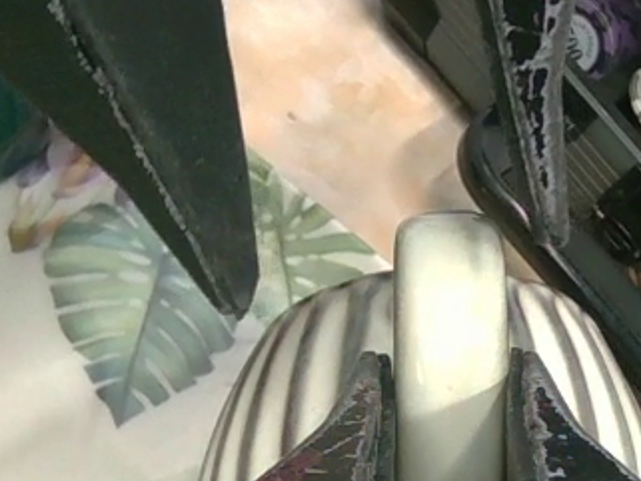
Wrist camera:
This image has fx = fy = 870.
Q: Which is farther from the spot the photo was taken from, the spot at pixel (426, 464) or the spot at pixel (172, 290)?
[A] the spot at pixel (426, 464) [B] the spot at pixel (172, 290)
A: [B] the spot at pixel (172, 290)
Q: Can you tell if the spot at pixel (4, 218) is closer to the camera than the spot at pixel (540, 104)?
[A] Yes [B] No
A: [B] No
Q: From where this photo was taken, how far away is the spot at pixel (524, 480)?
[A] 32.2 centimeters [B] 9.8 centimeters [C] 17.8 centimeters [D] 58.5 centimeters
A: [B] 9.8 centimeters
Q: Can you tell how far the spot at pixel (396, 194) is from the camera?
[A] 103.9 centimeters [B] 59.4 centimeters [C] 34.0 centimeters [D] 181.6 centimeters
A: [C] 34.0 centimeters
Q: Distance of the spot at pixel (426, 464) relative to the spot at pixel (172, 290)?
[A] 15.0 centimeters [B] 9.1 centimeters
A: [A] 15.0 centimeters
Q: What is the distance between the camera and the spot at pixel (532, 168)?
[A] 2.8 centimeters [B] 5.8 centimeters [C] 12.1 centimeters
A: [C] 12.1 centimeters
